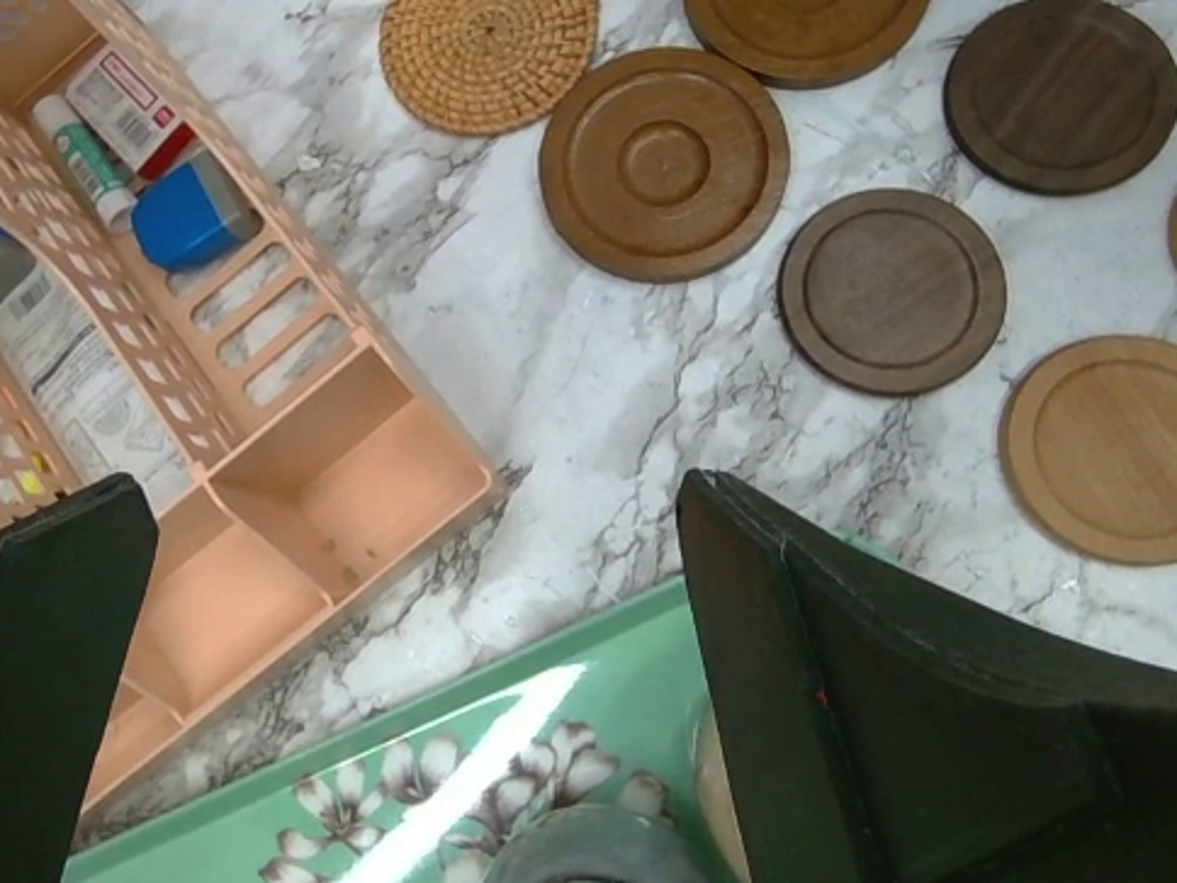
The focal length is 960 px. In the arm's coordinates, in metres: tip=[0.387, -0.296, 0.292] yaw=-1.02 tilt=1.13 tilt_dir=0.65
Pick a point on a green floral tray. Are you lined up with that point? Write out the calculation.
Green floral tray: pixel (361, 842)
Spot straight below the gripper: (569, 571)
Error right in the picture ≈ -0.092 m
Error up in the picture ≈ -0.111 m
Picture right, in the arm's axes = (cos(yaw), sin(yaw)) = (cos(-1.02), sin(-1.02)) = (0.523, -0.852)
Picture up, in the arm's axes = (-sin(yaw), cos(yaw)) = (0.852, 0.523)
Move = error right × picture right + error up × picture up = -0.092 × (0.523, -0.852) + (-0.111) × (0.852, 0.523) = (-0.143, 0.020) m
Goal = tip + move = (0.387, -0.296) + (-0.143, 0.020) = (0.244, -0.276) m
Distance to move = √((-0.143)² + 0.020²) = 0.144 m
Lined up (within 0.02 m)? 0.144 ≥ 0.02, so no
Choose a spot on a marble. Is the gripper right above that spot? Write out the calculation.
Marble: pixel (599, 385)
Spot straight below the gripper: (569, 571)
Error right in the picture ≈ 0.015 m
Error up in the picture ≈ 0.080 m
Picture right, in the arm's axes = (cos(yaw), sin(yaw)) = (cos(-1.02), sin(-1.02)) = (0.523, -0.852)
Picture up, in the arm's axes = (-sin(yaw), cos(yaw)) = (0.852, 0.523)
Move = error right × picture right + error up × picture up = 0.015 × (0.523, -0.852) + 0.080 × (0.852, 0.523) = (0.076, 0.029) m
Goal = tip + move = (0.387, -0.296) + (0.076, 0.029) = (0.463, -0.267) m
Distance to move = √(0.076² + 0.029²) = 0.081 m
Lined up (within 0.02 m)? 0.081 ≥ 0.02, so no
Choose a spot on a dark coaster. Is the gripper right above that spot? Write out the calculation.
Dark coaster: pixel (1063, 83)
Spot straight below the gripper: (569, 571)
Error right in the picture ≈ 0.216 m
Error up in the picture ≈ 0.197 m
Picture right, in the arm's axes = (cos(yaw), sin(yaw)) = (cos(-1.02), sin(-1.02)) = (0.523, -0.852)
Picture up, in the arm's axes = (-sin(yaw), cos(yaw)) = (0.852, 0.523)
Move = error right × picture right + error up × picture up = 0.216 × (0.523, -0.852) + 0.197 × (0.852, 0.523) = (0.281, -0.081) m
Goal = tip + move = (0.387, -0.296) + (0.281, -0.081) = (0.668, -0.377) m
Distance to move = √(0.281² + (-0.081)²) = 0.292 m
Lined up (within 0.02 m)? 0.292 ≥ 0.02, so no
